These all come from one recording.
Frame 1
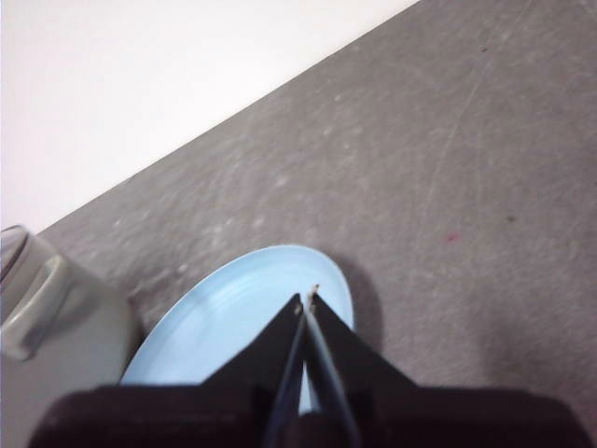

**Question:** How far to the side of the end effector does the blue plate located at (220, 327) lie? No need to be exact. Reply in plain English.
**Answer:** 3 inches left, more or less.

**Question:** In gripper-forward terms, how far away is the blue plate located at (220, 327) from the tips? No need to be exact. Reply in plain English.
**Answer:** Still 7 inches.

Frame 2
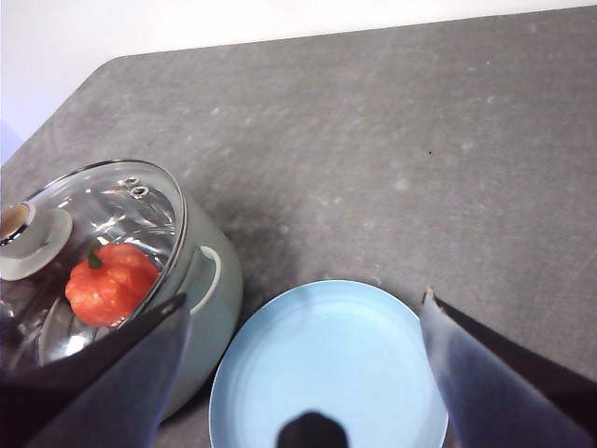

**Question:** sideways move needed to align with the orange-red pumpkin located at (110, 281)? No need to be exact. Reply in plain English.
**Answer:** It's 7 inches left.

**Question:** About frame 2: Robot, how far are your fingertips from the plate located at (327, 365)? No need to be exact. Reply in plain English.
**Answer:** My estimate: 10 inches.

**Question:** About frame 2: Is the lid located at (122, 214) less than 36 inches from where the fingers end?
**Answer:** yes

